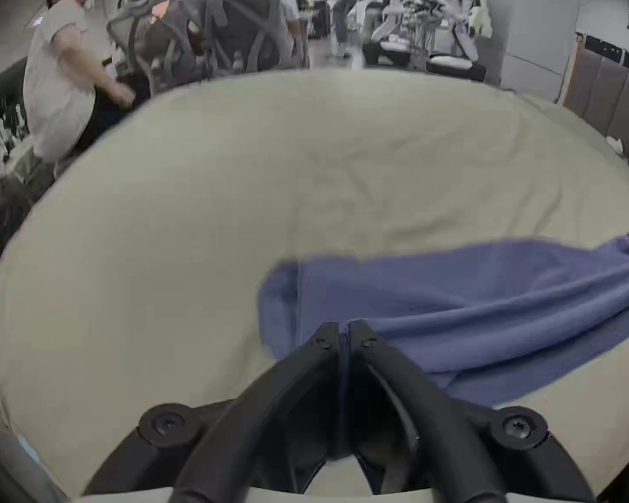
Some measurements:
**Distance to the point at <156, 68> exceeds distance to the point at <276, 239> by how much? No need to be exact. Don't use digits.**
Seventy-three centimetres

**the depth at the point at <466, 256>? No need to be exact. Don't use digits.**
Nineteen centimetres

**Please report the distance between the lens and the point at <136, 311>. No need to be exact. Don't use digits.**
Twenty centimetres

